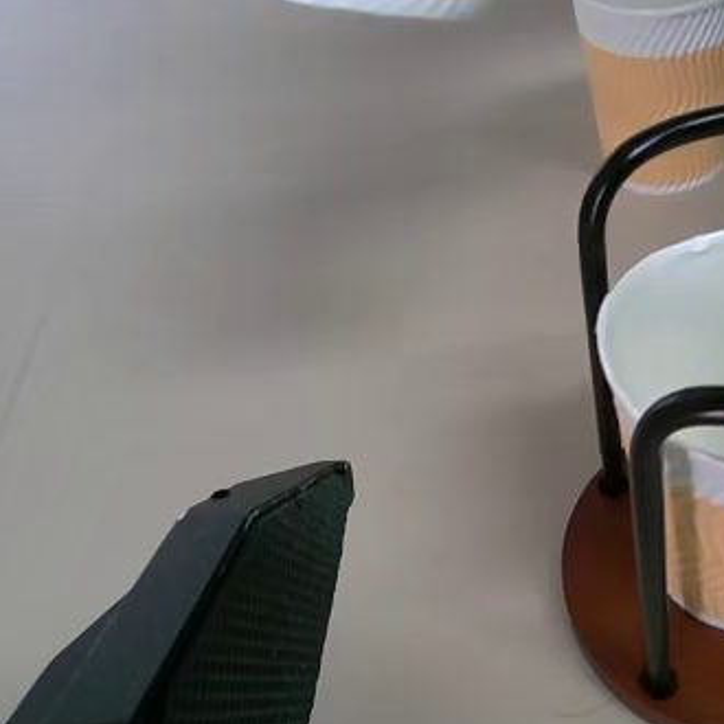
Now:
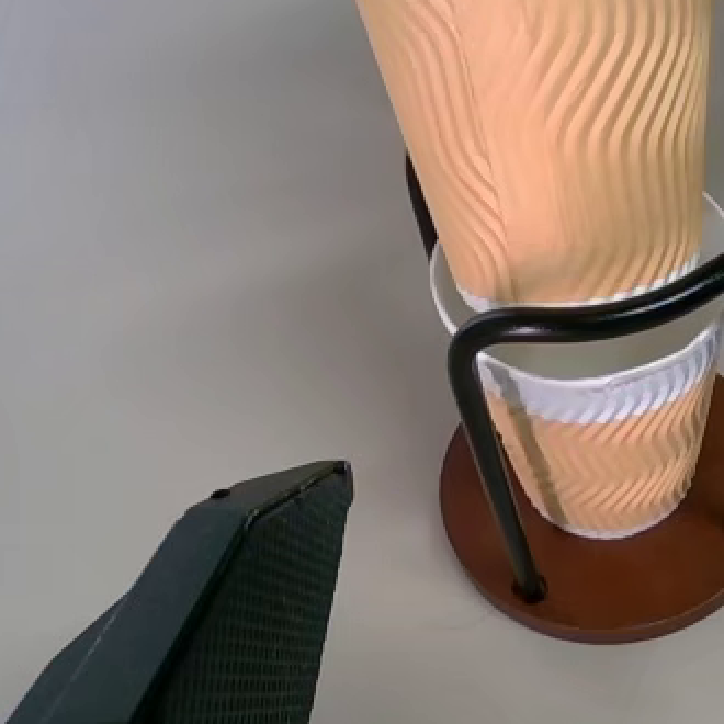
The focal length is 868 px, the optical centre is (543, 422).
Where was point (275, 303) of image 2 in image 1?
[394, 345]
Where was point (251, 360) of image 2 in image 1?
[365, 402]
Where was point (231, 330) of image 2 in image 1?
[347, 368]
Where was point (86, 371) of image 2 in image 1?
[197, 398]
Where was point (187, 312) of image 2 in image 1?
[303, 346]
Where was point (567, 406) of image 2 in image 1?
out of view
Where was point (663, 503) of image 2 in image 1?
out of view
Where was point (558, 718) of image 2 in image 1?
out of view
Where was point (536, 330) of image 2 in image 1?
out of view
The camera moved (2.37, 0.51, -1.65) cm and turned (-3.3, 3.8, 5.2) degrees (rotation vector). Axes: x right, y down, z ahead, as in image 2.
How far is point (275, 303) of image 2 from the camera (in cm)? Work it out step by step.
Same point in image 1: (394, 345)
Lens distortion: small
Corrected for the turn = (394, 345) rotated by (3.3, -3.8, -5.2) degrees = (324, 310)
Parallax in x = 324 − 275 = 49 px
Pixels from centre = 324 − 543 = -219 px
Depth = (focal length × move right − pixels from centre × move ahead) ÷ parallax = (868 × 2.37 − (-219) × (-1.65)) ÷ 49 = (2057.16 − 361.35) ÷ 49 = 1695.81 ÷ 49 = 34.6 cm
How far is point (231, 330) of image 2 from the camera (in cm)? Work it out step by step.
Same point in image 1: (347, 368)
Lens distortion: small
Corrected for the turn = (347, 368) rotated by (3.3, -3.8, -5.2) degrees = (278, 337)
Parallax in x = 278 − 231 = 47 px
Pixels from centre = 278 − 543 = -265 px
Depth = (focal length × move right − pixels from centre × move ahead) ÷ parallax = (868 × 2.37 − (-265) × (-1.65)) ÷ 47 = (2057.16 − 437.25) ÷ 47 = 1619.91 ÷ 47 = 34.5 cm
